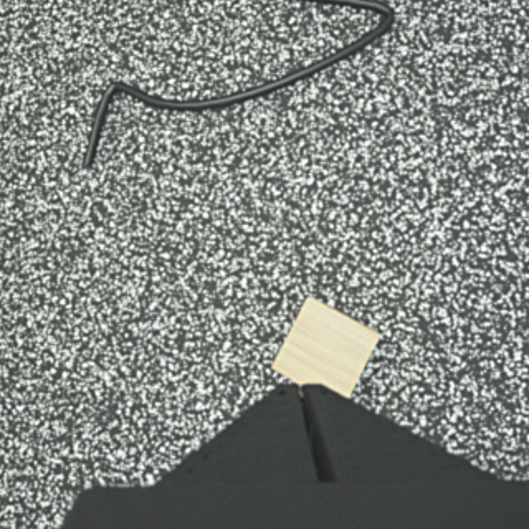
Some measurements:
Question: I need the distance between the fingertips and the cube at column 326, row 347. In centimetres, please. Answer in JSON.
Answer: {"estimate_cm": 10.5}

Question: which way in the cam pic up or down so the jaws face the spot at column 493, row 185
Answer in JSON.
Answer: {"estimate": "up"}

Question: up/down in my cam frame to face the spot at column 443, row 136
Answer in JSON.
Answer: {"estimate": "up"}

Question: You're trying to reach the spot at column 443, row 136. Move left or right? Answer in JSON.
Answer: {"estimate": "right"}

